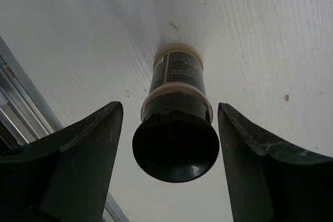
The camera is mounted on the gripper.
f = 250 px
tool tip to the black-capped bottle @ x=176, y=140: 4.0 cm
